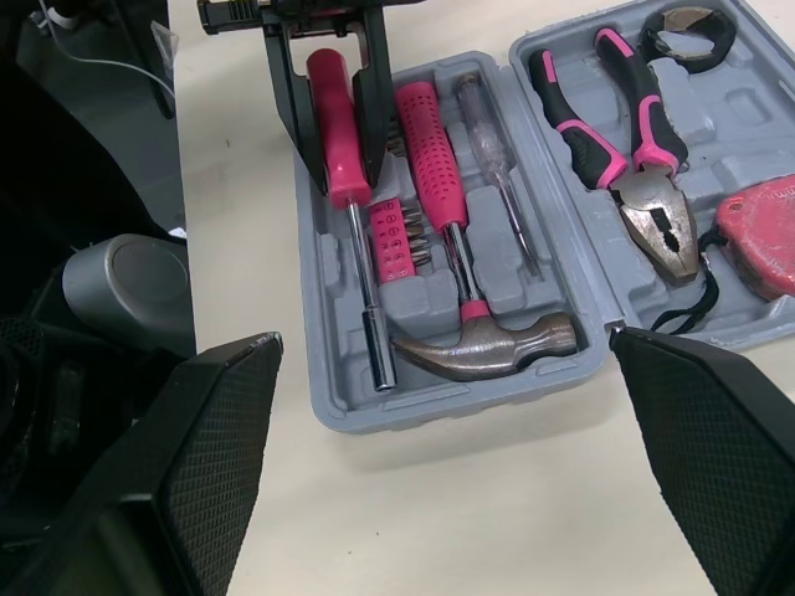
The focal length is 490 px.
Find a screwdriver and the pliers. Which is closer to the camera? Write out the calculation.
Screwdriver: pixel (495, 158), depth ≈ 23.9 cm
Pliers: pixel (655, 210), depth ≈ 20.8 cm
Depths: 20.8 < 23.9
Answer: pliers
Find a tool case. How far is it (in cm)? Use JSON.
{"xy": [733, 111], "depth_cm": 23.6}
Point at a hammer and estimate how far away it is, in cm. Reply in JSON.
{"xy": [490, 350], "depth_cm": 19.4}
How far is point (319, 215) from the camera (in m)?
0.25
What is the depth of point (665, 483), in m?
0.08
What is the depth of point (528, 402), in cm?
20.3
